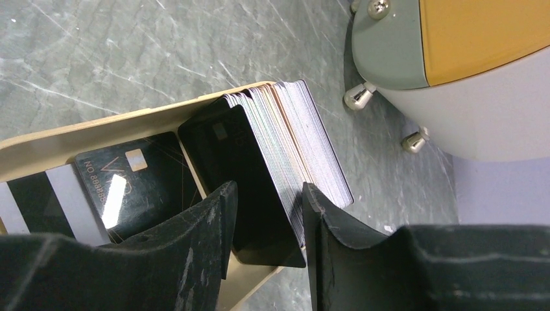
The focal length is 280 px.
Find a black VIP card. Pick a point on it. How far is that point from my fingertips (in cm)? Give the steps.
Where the fingertips would meet: at (269, 189), depth ≈ 14.9 cm
Black VIP card: at (136, 175), depth ≈ 14.6 cm
Ahead = object depth - fingertip depth = 14.6 - 14.9 = -0.3 cm
Right of the fingertips ≈ -6.9 cm
Down from the fingertips ≈ -0.8 cm
Straight-line distance = sqrt(ahead^2 + right^2 + down^2) = sqrt((-0.3)^2 + (-6.9)^2 + (-0.8)^2) = 7.0 cm
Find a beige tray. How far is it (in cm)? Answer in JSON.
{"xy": [37, 151], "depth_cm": 11.0}
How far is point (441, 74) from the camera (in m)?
0.212
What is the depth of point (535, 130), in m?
0.246
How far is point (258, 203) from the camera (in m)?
0.146
